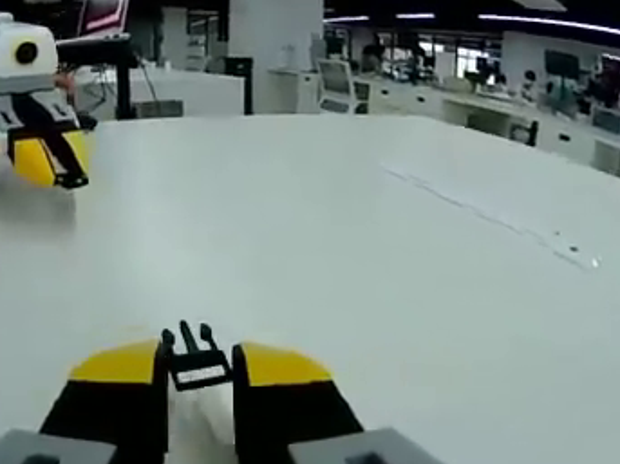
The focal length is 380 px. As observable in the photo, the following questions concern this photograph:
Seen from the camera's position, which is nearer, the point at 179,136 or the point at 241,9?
the point at 179,136

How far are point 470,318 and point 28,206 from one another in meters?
0.347

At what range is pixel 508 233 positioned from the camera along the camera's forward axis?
0.330 metres

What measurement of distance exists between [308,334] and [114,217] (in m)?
0.185

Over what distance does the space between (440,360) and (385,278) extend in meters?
0.076

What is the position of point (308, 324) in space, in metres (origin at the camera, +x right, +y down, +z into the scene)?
(0.001, 0.047, 0.193)

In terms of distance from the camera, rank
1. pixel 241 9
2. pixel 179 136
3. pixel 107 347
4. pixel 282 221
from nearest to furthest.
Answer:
pixel 107 347
pixel 282 221
pixel 179 136
pixel 241 9

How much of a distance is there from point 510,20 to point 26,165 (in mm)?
5910

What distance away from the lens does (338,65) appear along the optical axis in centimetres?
330.1

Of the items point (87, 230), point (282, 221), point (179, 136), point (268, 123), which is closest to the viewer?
point (87, 230)

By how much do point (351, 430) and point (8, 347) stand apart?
154mm

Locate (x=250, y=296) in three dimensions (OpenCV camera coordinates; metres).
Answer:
(-0.032, 0.036, 0.208)

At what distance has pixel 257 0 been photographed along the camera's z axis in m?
4.436

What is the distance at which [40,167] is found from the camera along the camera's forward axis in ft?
0.736

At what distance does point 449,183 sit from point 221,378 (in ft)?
1.327

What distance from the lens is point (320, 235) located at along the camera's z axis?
288mm

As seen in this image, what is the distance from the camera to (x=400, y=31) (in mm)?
5160

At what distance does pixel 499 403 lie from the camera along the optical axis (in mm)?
149

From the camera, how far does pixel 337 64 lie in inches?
130.21

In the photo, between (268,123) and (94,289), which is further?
(268,123)

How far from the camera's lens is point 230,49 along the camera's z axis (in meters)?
5.035

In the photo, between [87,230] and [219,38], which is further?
[219,38]

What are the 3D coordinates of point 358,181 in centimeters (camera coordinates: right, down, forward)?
(5.5, -5.5, 42.6)
